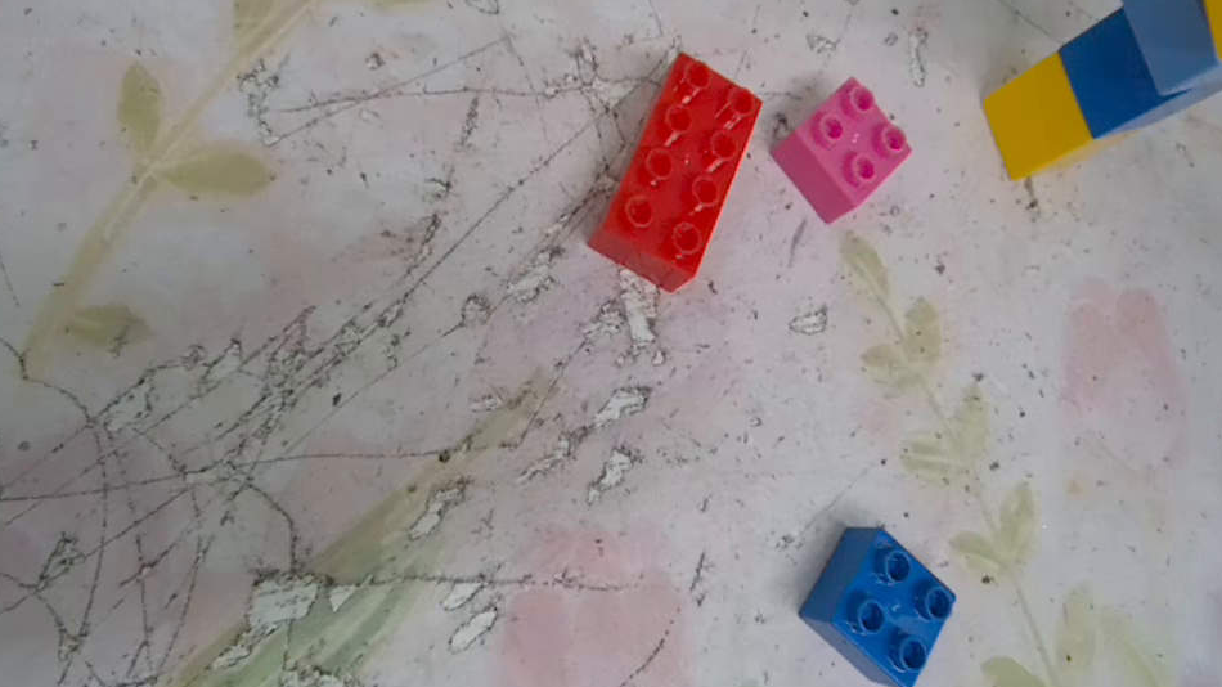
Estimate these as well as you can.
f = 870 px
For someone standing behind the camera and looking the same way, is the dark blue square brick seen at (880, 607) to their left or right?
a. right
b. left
a. right
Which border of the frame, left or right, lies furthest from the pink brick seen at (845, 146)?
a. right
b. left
b. left
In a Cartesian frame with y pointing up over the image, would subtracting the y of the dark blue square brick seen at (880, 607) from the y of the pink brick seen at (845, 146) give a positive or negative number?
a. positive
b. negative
a. positive
